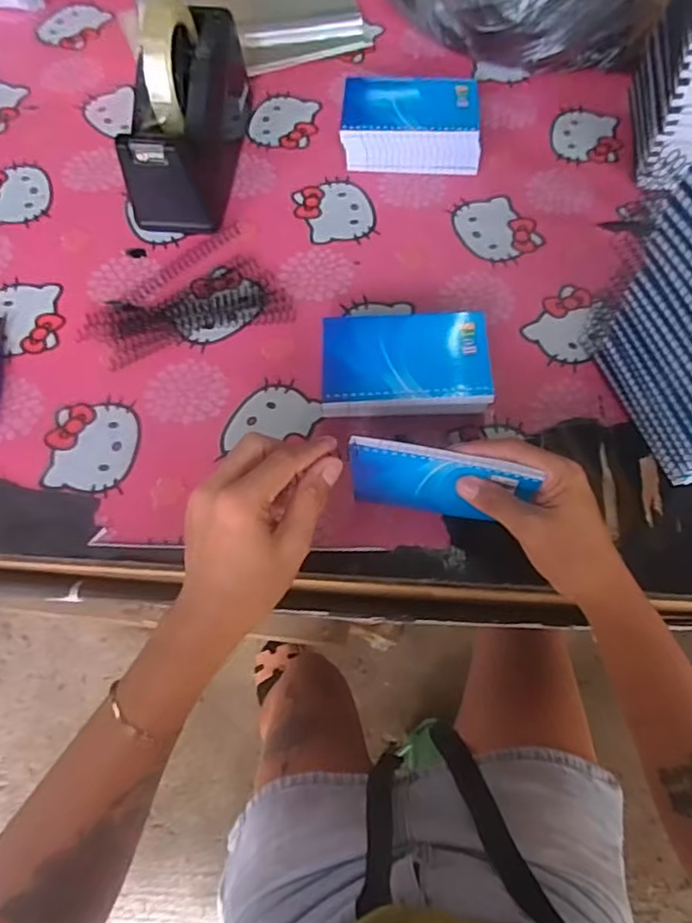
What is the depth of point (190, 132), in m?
0.534
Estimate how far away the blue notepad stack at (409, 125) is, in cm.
61.9
